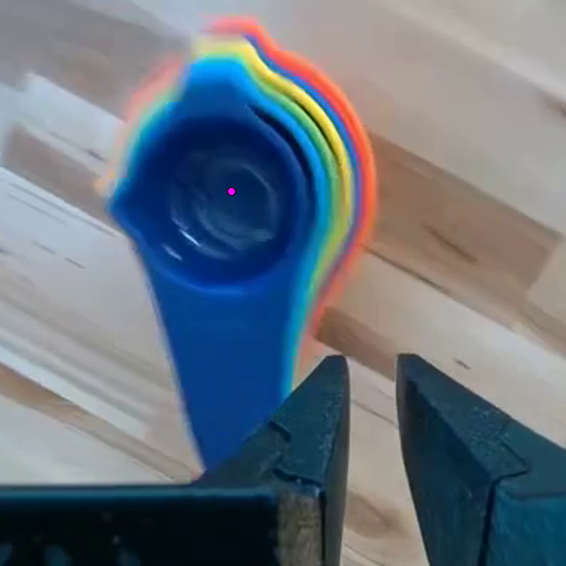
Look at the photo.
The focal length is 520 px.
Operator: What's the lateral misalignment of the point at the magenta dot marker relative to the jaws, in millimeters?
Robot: Left by 40 mm
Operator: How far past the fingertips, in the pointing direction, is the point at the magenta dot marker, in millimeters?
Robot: 63 mm
